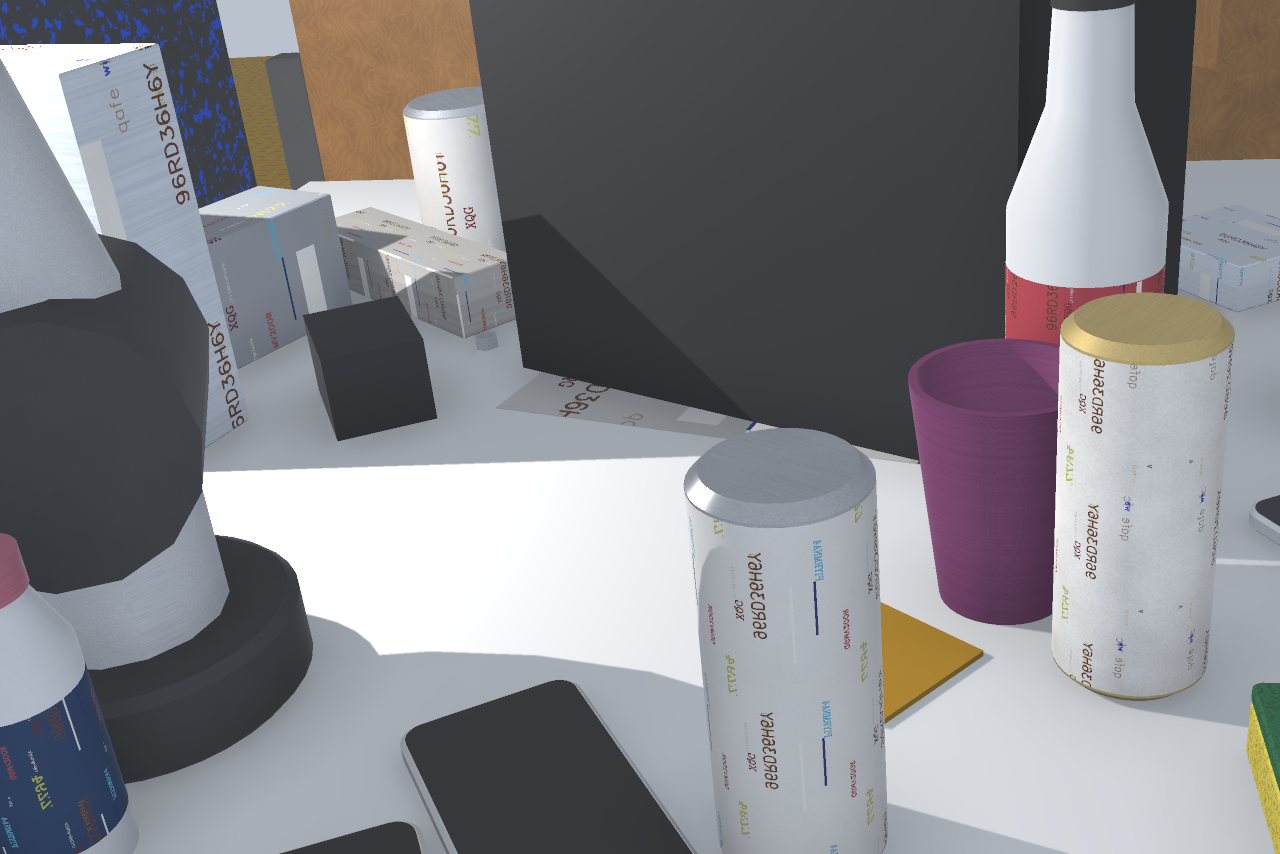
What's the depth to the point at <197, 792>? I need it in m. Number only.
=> 0.506
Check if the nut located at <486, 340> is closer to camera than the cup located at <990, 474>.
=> No
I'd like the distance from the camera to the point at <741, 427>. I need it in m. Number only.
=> 0.725
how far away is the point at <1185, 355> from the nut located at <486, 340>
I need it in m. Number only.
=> 0.485
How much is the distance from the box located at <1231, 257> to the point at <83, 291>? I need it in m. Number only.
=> 0.603
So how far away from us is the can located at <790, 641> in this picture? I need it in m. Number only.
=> 0.390
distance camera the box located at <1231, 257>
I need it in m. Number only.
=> 0.794
